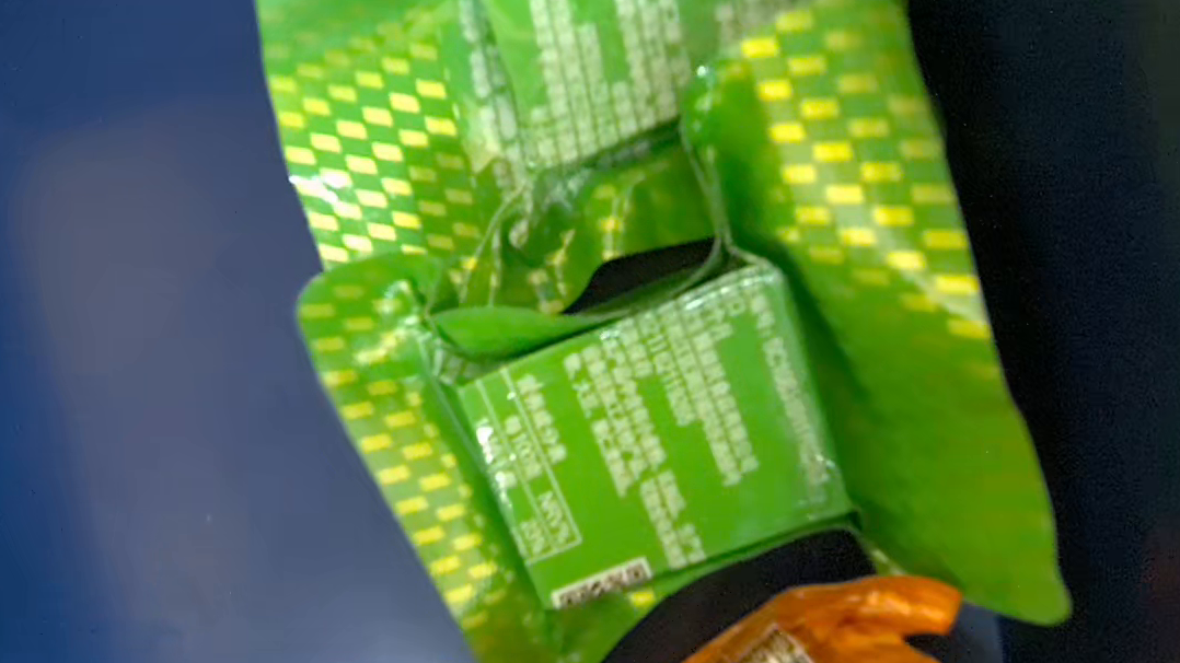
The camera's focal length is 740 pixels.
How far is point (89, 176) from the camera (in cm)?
11.8
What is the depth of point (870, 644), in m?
0.099
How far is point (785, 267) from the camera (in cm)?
9.0
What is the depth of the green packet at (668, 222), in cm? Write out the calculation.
Physical size ≈ 7.7 cm
Edges: (302, 297), (944, 166)
Apparent size = √((944 − 302)² + (297 − 166)²) = 655 px
Depth = focal length × physical size ÷ apparent size = 740 × 7.7 ÷ 655 = 8.7 cm
